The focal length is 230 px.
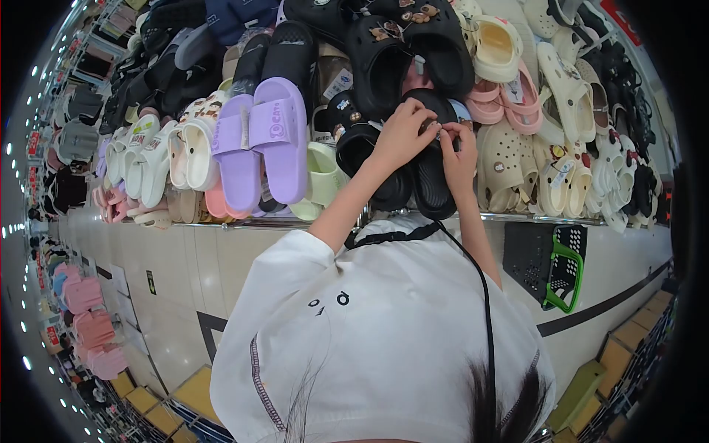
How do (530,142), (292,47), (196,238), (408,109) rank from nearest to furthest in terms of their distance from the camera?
(408,109), (292,47), (530,142), (196,238)

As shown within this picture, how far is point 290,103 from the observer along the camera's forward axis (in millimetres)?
363

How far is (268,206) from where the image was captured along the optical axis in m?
0.622

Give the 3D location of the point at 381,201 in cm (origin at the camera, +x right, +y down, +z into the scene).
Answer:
(7.4, -3.9, 41.4)

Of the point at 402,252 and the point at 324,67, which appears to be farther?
the point at 324,67

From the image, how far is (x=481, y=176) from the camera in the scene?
0.478 m

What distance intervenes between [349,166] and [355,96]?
134mm

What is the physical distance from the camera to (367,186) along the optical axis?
1.078 feet

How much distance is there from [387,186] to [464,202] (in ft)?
0.439

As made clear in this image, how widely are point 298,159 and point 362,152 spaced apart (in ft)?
0.393

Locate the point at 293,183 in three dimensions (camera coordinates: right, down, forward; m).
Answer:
(-0.093, -0.076, 0.433)

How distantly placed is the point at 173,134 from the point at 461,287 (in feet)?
2.114

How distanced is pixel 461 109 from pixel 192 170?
24.61 inches

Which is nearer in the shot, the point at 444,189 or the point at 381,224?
the point at 444,189

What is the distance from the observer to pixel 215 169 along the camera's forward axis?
45.9 cm

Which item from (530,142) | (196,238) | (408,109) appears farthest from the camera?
(196,238)

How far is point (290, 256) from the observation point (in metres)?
0.308

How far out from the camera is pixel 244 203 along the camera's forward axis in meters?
0.466

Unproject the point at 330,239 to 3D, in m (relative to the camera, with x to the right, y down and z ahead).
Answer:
(-0.016, 0.025, 0.346)

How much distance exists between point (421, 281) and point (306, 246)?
0.546 feet

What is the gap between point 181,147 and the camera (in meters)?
0.507

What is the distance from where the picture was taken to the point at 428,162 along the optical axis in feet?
1.270

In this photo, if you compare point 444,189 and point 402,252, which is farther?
point 444,189
